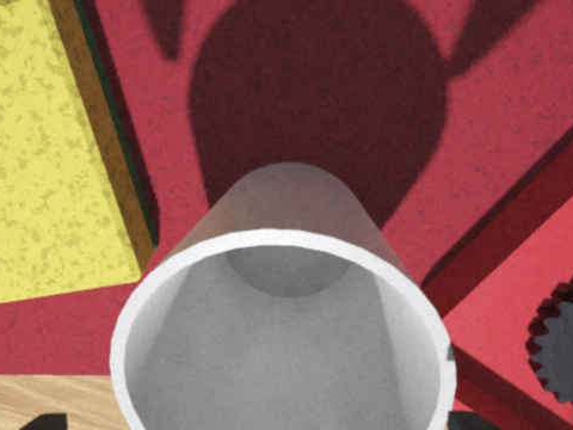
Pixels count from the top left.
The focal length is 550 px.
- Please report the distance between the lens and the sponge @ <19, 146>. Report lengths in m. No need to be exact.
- Approximately 0.15m
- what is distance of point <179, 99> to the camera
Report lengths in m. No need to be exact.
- Approximately 0.17m
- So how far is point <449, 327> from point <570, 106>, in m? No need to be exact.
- Approximately 0.08m
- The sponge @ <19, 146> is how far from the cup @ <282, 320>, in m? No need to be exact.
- Approximately 0.10m
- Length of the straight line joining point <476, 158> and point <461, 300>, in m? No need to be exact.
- Approximately 0.04m
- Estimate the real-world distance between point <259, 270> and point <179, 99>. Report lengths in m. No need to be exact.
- Approximately 0.06m
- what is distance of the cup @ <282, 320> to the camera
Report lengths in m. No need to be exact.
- Approximately 0.18m
